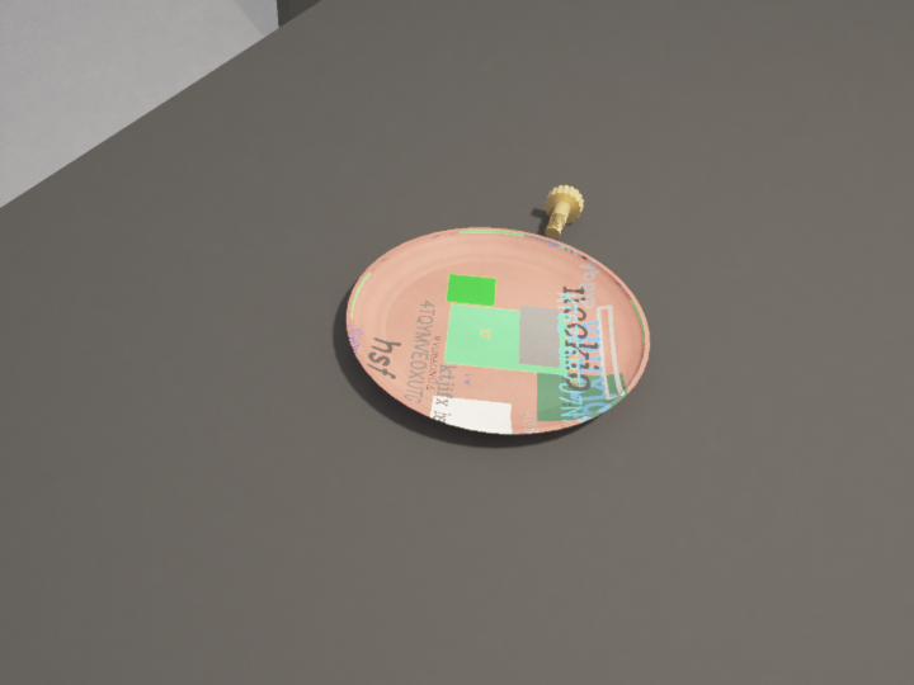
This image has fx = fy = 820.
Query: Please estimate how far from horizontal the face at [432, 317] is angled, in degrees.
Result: 0
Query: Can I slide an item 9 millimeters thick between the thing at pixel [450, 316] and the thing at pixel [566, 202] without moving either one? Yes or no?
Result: No
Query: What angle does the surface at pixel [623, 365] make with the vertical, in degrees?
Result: 65
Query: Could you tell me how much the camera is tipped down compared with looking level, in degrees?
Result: 44
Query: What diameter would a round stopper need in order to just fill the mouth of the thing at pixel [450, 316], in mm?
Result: 128
